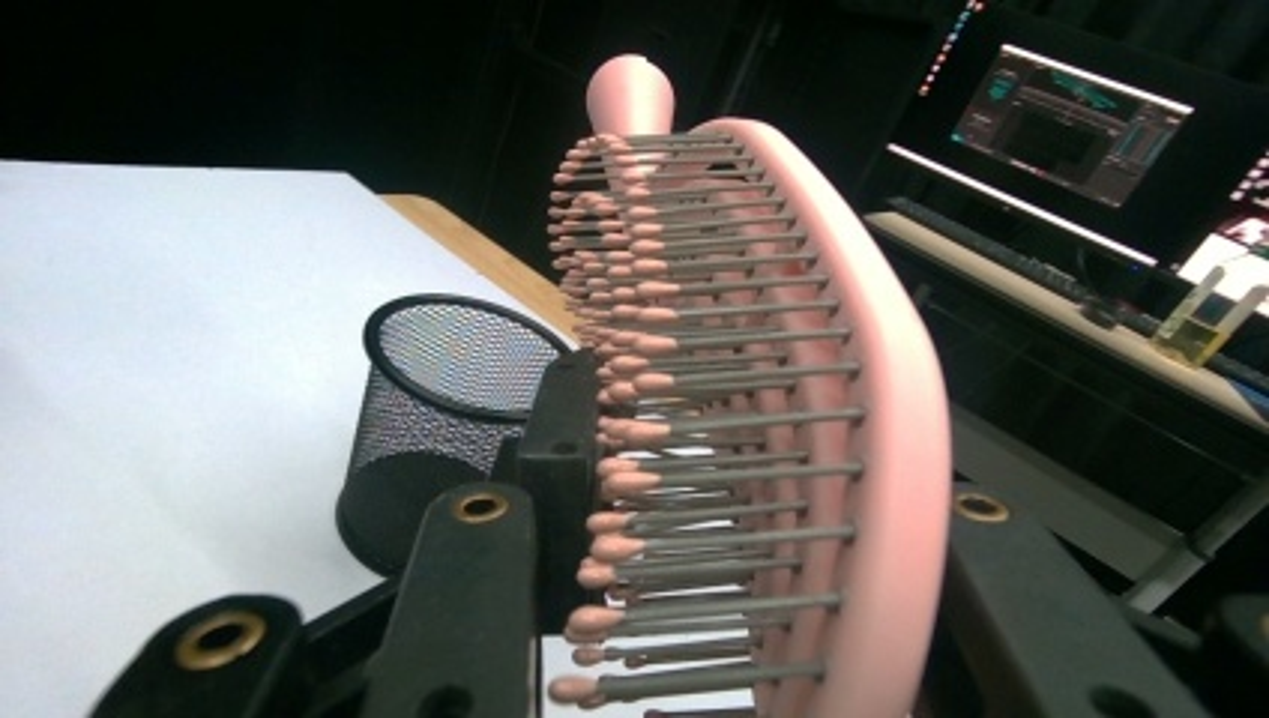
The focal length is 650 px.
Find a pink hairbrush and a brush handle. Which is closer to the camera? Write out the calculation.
Pink hairbrush: at (785, 360), depth ≈ 7.8 cm
Brush handle: at (633, 91), depth ≈ 18.4 cm
Depths: 7.8 < 18.4
Closer: pink hairbrush
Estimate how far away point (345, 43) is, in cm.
119.7
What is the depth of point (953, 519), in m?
0.071
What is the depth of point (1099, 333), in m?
1.067
